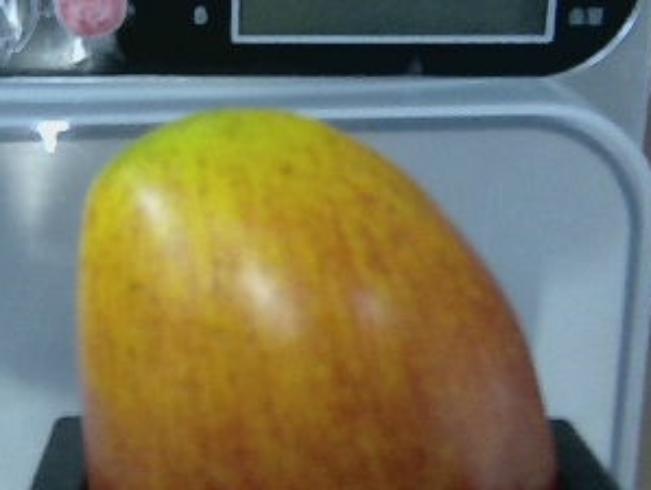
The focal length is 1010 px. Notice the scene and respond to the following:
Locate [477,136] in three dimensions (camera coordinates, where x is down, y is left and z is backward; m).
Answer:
(-0.017, -0.024, -0.162)

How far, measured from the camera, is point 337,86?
0.167m

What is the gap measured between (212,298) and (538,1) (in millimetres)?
89

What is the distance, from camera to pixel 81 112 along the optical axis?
0.153 m

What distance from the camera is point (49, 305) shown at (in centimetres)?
16.0

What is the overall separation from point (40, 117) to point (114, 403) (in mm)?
54

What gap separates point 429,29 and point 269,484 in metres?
0.088

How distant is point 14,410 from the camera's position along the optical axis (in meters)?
0.165

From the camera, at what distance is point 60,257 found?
157 millimetres

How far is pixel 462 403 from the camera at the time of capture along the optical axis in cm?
11.7

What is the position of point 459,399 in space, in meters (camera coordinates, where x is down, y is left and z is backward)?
(0.017, -0.015, -0.117)

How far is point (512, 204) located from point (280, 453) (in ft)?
0.238

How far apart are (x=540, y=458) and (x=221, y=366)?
4.3cm

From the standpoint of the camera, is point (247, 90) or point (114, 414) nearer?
point (114, 414)

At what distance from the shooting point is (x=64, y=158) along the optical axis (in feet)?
0.499

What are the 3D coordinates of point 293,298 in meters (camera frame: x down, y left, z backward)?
(0.006, 0.004, -0.111)

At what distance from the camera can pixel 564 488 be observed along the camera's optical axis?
140 millimetres

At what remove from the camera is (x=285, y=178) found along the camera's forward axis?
118 mm

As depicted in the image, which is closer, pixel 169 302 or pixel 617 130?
pixel 169 302

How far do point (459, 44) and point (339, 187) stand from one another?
6.1 centimetres
